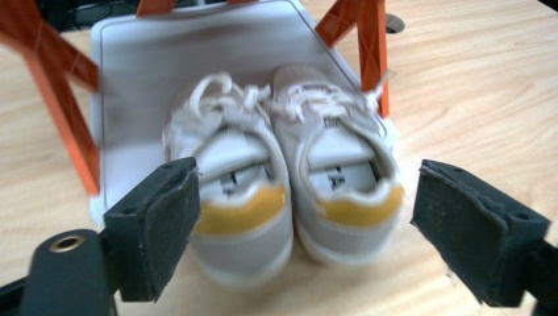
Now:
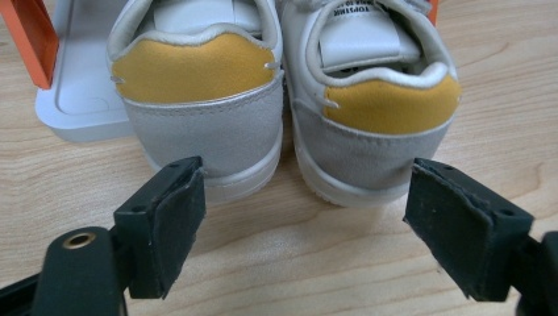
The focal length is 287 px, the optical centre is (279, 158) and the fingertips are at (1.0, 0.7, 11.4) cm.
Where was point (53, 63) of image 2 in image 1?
[98, 172]
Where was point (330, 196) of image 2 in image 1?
[327, 260]
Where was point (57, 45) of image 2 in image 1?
[98, 156]
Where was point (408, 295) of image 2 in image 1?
out of view
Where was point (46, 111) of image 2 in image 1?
[99, 214]
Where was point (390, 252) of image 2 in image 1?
[375, 294]
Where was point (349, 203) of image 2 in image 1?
[340, 264]
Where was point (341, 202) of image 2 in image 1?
[334, 263]
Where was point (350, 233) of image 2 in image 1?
[344, 285]
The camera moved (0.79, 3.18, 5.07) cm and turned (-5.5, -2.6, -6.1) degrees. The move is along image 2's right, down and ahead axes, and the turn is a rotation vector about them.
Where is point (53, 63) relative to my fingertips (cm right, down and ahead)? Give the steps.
In image 1: (98, 172)
Lens distortion: small
With the camera's turn undone = (98, 172) rotated by (5.5, 2.6, 6.1) degrees = (116, 126)
Shift in x = 116 - 53 = 63 px
Pixels from centre = 116 - 279 = -163 px
Depth = (focal length * move right - pixels from centre * move ahead) / shift = (287 * 0.79 - (-163) * 5.07) / 63 = (226.73 - (-826.41)) / 63 = 1053.14 / 63 = 16.7 cm
Right of the camera: about -13.3 cm
Down from the camera: about -5.6 cm
Offset = (right, down, depth) - fingertips = (-13.3, -5.6, 16.7) - (1.0, 0.7, 11.4) = (-14.3, -6.3, 5.3) cm
Would closing now pinch that exact spot? no
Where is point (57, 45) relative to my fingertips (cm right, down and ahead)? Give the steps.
In image 1: (98, 156)
Lens distortion: small
With the camera's turn undone = (98, 156) rotated by (5.5, 2.6, 6.1) degrees = (117, 111)
Shift in y = 111 - 45 = 66 px
Pixels from centre = 111 - 158 = -47 px
Depth = (focal length * move down - pixels from centre * move ahead) / shift = (287 * 3.18 - (-47) * 5.07) / 66 = (912.66 - (-238.29)) / 66 = 1150.95 / 66 = 17.4 cm
Right of the camera = (x - centre x) * depth / focal length = (57 - 279) * 17.4 / 287 = -13.5 cm
Down from the camera = (y - centre y) * depth / focal length = (45 - 158) * 17.4 / 287 = -6.9 cm
Offset = (right, down, depth) - fingertips = (-13.5, -6.9, 17.4) - (1.0, 0.7, 11.4) = (-14.5, -7.6, 6.0) cm
Would closing now pinch that exact spot? no
